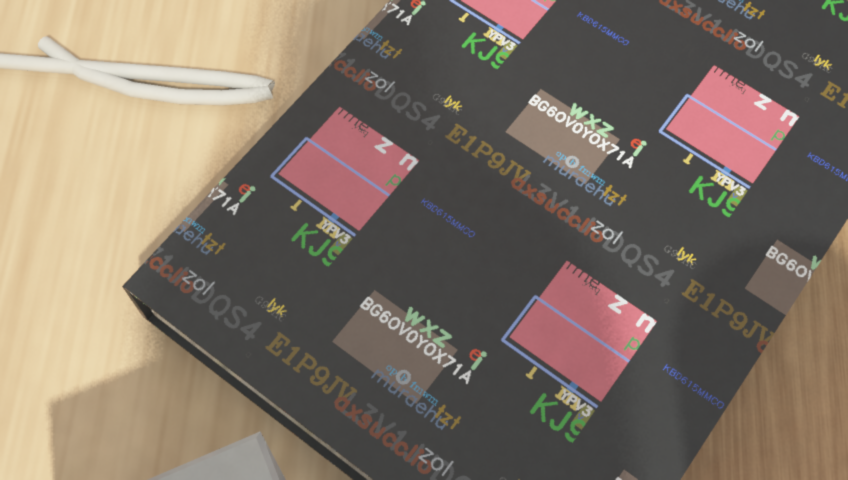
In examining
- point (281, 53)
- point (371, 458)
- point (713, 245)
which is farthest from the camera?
point (281, 53)

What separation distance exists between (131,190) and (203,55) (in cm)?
4.4

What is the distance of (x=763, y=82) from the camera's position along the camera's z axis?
0.853ft

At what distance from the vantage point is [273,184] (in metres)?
0.245

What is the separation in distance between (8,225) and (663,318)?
0.538 ft

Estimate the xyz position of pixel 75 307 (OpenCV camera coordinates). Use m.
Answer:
(-0.086, 0.017, 0.255)

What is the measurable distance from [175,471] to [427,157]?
0.101 m

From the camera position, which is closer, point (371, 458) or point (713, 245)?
point (371, 458)

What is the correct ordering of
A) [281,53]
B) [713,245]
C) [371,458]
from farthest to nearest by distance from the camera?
[281,53], [713,245], [371,458]

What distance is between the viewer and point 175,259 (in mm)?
237

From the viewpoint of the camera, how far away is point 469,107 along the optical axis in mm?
255

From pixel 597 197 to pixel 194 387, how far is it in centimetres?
10.6

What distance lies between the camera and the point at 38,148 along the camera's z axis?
0.893ft

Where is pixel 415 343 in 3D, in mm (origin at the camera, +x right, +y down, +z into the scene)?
(-2, 23, 230)

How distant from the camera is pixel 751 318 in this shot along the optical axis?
0.235 m

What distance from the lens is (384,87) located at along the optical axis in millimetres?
257

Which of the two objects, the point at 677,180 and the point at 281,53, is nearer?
the point at 677,180

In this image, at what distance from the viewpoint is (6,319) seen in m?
0.253

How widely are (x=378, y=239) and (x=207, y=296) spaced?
41 mm

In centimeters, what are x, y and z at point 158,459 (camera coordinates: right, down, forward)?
(-6.2, 5.1, 24.1)

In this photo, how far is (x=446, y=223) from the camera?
0.242 metres
